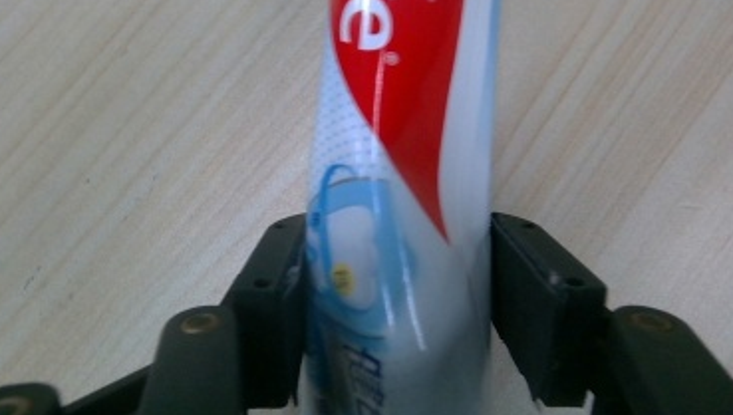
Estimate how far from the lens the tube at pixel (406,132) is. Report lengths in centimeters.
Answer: 7.3
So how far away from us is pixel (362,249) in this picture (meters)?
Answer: 0.071
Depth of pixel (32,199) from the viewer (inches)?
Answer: 4.5
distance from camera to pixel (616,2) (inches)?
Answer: 4.7
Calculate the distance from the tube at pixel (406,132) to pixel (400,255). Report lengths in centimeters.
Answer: 2.1
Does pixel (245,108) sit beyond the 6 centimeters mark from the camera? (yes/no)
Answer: Yes
